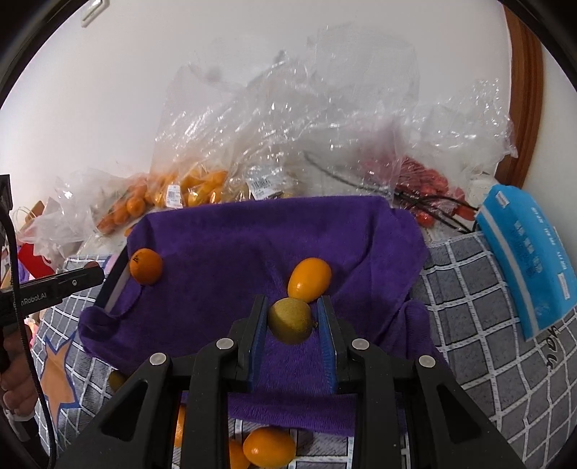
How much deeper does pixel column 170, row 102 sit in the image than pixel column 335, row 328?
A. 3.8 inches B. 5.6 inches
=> B
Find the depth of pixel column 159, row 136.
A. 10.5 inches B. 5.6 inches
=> A
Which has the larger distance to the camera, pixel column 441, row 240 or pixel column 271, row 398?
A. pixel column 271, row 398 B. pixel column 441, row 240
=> B
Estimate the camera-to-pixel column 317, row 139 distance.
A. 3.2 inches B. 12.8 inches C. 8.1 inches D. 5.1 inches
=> C
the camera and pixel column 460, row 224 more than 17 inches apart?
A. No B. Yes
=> A
